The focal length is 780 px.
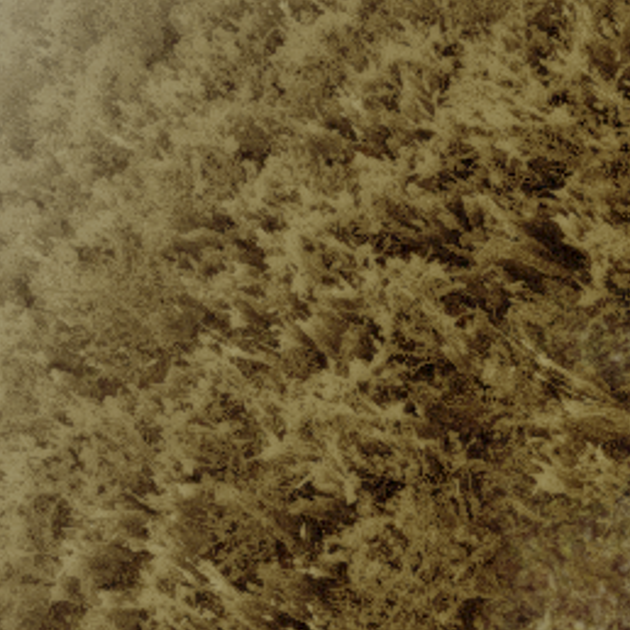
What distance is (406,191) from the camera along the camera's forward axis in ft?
13.6

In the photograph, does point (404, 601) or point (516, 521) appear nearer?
point (404, 601)

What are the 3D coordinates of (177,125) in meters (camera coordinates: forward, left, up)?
(5.90, 1.08, 1.47)

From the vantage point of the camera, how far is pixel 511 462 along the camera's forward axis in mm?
3465

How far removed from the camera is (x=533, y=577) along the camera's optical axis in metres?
3.18

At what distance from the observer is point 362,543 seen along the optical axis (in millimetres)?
3002

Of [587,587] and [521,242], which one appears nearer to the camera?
[587,587]

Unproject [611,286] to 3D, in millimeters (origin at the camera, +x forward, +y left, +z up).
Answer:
(3537, -1140, 127)

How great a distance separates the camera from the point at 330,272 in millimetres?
4173

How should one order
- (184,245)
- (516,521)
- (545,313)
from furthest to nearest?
(184,245) > (545,313) > (516,521)

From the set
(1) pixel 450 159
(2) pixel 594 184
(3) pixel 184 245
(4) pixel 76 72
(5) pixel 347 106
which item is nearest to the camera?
(2) pixel 594 184

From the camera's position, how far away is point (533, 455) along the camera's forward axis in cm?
329

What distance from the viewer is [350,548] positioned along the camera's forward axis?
137 inches

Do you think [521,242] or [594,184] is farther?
[521,242]

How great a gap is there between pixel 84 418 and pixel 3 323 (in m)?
1.51

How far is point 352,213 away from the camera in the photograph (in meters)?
4.05

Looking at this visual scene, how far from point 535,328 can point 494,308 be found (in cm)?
20

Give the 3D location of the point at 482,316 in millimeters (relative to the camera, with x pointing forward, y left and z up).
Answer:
(3618, -668, 6)

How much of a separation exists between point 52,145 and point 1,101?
3.54ft

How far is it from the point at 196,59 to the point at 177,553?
3174 mm

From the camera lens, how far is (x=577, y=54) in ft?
11.7

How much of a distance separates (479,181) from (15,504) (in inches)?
127

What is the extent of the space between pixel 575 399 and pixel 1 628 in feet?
11.7
